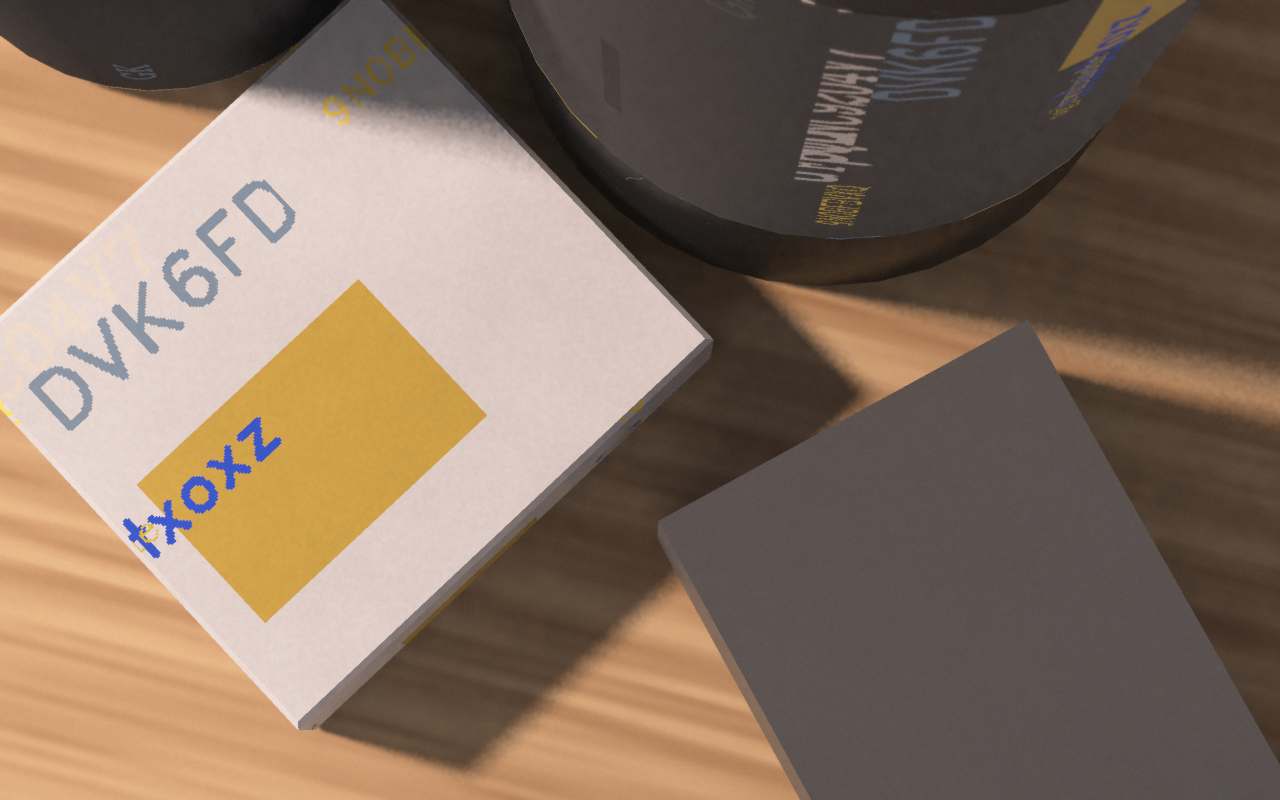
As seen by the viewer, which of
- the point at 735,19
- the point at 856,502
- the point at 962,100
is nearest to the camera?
the point at 735,19

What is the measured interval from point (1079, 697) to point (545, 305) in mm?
85

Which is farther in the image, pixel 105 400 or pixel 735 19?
pixel 105 400

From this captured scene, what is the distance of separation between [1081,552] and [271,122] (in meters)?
0.119

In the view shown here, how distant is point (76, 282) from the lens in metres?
0.381

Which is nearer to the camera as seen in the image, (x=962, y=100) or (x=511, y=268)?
(x=962, y=100)

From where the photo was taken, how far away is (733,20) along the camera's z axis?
0.863 ft

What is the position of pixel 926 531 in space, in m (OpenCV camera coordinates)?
(0.035, 0.016, 0.361)

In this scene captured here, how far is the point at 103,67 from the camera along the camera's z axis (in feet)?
1.273

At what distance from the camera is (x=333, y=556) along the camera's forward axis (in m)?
0.377

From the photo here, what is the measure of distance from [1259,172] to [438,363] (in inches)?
4.63

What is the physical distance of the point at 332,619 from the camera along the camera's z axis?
0.376 m

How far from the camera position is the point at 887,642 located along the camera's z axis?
0.360 metres

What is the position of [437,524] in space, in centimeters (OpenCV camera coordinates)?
(-2.6, 1.6, 37.8)

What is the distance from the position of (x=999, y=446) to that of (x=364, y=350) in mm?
83

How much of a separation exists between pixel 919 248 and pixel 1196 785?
77 mm

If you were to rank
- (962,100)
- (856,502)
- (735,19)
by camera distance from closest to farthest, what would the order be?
(735,19), (962,100), (856,502)

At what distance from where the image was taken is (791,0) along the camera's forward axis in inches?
9.82

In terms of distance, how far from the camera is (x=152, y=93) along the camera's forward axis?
40.5 cm

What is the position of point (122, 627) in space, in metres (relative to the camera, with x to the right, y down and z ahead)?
(-0.071, 0.031, 0.397)

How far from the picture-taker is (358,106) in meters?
0.383

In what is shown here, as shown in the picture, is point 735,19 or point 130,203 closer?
point 735,19

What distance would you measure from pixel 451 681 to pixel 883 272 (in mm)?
81
